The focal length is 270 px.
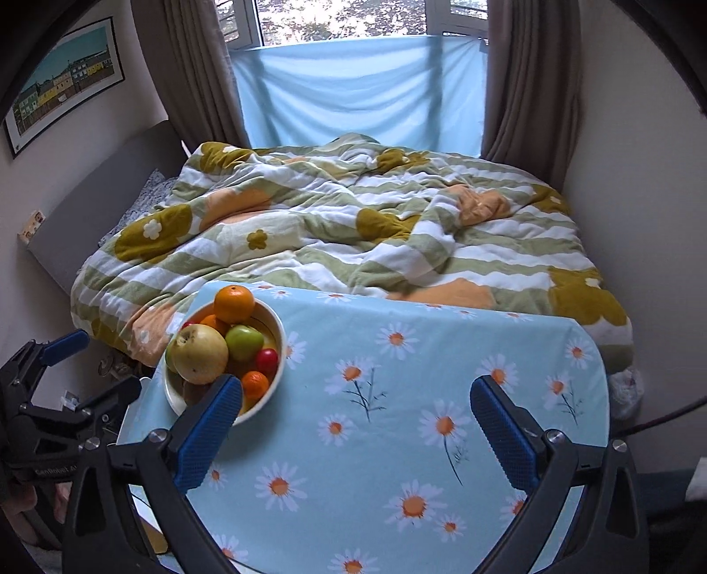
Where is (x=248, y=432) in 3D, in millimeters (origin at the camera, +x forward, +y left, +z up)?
(294, 132, -164)

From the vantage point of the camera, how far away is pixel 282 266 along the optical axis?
2.312ft

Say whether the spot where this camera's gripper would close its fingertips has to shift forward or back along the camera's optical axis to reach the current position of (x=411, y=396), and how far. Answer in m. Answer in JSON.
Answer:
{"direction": "forward", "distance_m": 0.179}

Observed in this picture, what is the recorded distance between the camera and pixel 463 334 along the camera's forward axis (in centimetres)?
35.0

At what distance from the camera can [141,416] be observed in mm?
295

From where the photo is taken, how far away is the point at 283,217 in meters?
0.769

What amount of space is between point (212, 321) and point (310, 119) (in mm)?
1363

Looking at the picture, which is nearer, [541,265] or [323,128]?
[541,265]

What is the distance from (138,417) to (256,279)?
460mm

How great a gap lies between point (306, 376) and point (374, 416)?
10.0 centimetres

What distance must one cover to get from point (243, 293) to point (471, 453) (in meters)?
0.348

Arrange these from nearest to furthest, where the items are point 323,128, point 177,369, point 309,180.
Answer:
point 177,369 → point 309,180 → point 323,128

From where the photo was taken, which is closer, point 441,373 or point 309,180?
point 441,373

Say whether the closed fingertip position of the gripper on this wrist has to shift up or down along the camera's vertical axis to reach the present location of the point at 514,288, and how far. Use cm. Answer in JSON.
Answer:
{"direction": "up", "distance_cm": 6.8}

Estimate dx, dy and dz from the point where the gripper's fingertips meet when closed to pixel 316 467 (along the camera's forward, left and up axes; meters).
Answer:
(0.137, 0.044, -0.152)

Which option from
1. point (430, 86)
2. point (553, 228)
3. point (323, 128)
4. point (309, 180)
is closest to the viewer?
point (553, 228)

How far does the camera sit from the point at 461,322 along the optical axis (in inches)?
14.28

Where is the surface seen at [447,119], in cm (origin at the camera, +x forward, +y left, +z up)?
(111.1, -48.2, 94.3)

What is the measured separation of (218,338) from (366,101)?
1.373 m

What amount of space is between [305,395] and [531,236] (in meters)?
0.790

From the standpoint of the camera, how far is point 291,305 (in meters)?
0.406

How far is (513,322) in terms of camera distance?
1.156ft

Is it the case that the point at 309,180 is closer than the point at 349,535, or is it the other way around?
the point at 349,535

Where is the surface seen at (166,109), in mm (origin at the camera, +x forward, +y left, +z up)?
(968, 1074, 1099)

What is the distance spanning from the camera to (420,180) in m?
0.898

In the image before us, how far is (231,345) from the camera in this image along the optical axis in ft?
1.028

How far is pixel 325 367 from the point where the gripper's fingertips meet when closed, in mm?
221
